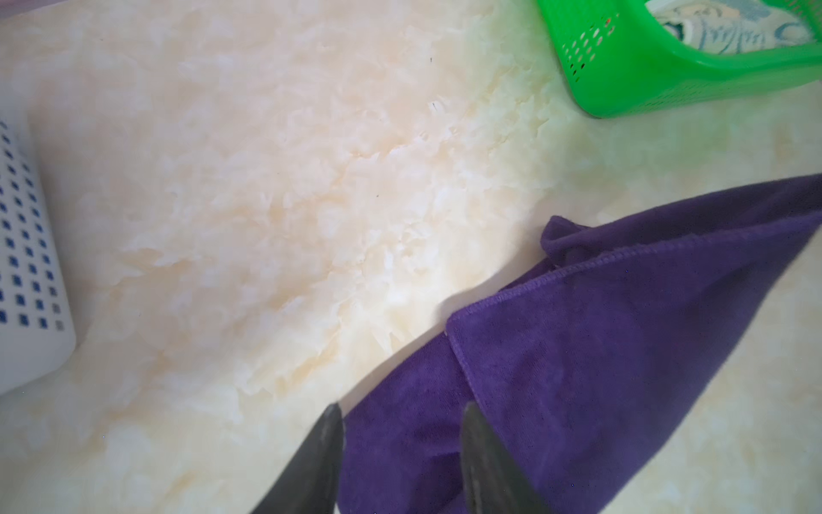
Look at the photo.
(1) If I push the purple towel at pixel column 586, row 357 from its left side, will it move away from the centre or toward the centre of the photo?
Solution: Away from the centre.
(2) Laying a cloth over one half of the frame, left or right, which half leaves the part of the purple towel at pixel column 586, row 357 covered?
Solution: Right.
